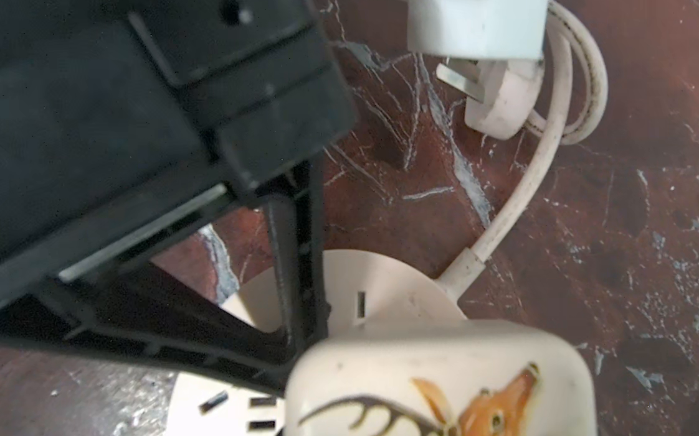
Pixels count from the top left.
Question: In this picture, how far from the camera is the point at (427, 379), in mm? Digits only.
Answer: 73

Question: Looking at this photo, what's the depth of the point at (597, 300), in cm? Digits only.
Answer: 16.2

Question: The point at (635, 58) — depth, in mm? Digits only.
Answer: 176

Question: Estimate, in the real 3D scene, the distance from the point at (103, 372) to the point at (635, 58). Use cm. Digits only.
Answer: 25.3

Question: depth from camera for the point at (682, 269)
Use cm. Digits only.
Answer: 16.1

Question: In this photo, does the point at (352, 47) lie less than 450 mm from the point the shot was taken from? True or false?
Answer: True

